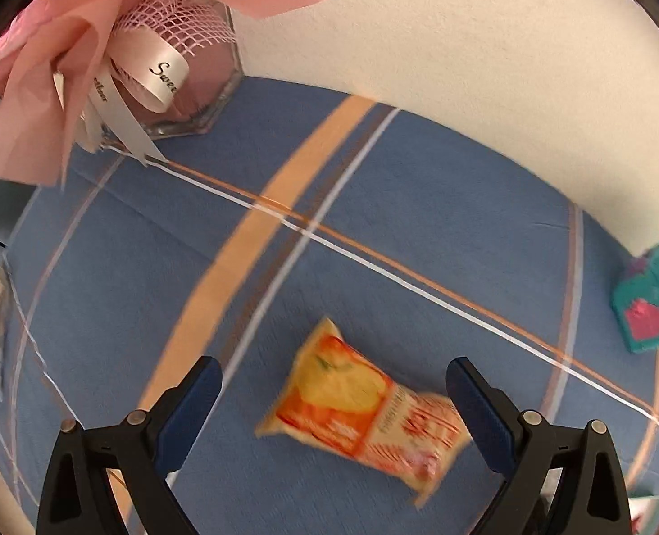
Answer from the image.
Operator: Along the viewing direction, how far away is the surface at x=284, y=363? (in m) Tell me briefly.
Robot: 0.143 metres or so.
Operator: Let me know the depth of the surface at x=236, y=485. (in m) Answer in a sentence.
Robot: The depth is 0.117 metres.
Operator: Which has the larger distance to the camera, the surface at x=147, y=351 or the surface at x=97, y=237? Answer in a sentence.
Robot: It's the surface at x=97, y=237.
Operator: Depth estimate for the surface at x=412, y=452, please. (in m) Tell me briefly.
Robot: Roughly 0.093 metres.
Operator: What is the distance between the camera and the surface at x=120, y=170? (in m) Answer in a sentence.
Robot: The camera is 0.208 metres from the surface at x=120, y=170.
Operator: Need depth of the surface at x=143, y=159 from the camera. (in m) Tell me briefly.
Robot: Maybe 0.182 metres.
